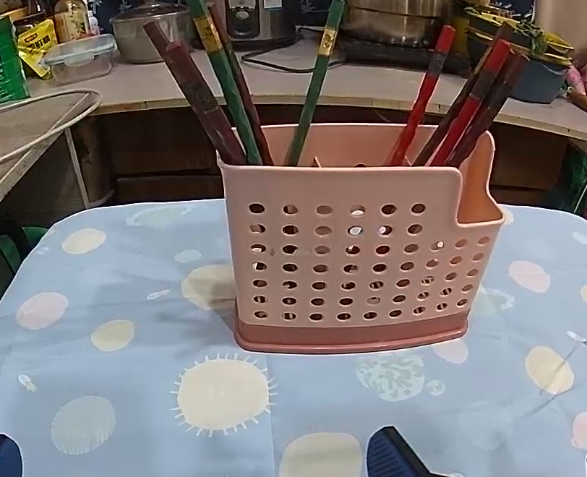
<question>How far does point (433,208) lie from the point of view of this shot?</question>
<answer>254 mm</answer>
<question>How far back from the lens is point (417,106)?</question>
<answer>281 mm</answer>
<question>Find out if point (121,454) is farther than 100 mm from the camera
Yes or no?</question>
<answer>Yes</answer>
<question>Who's closer to the camera, point (452,142) or point (569,303)?</question>
<answer>Point (452,142)</answer>
<question>Point (317,297) — depth?</question>
<answer>288 mm</answer>
<question>In this photo, does point (477,353) lie less than 160 mm from the point the shot was taken from? Yes or no?</question>
<answer>No</answer>
